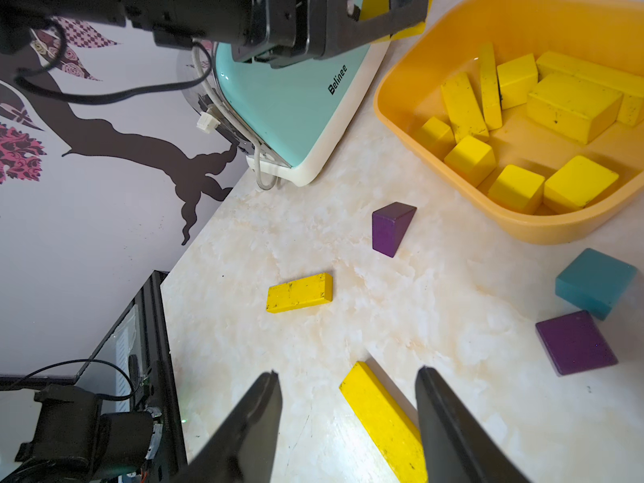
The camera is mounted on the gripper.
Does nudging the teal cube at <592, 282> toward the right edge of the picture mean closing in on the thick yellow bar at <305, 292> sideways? no
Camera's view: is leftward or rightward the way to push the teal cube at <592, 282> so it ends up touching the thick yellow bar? leftward
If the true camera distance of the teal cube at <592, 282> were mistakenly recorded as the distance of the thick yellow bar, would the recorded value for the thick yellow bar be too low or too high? too low
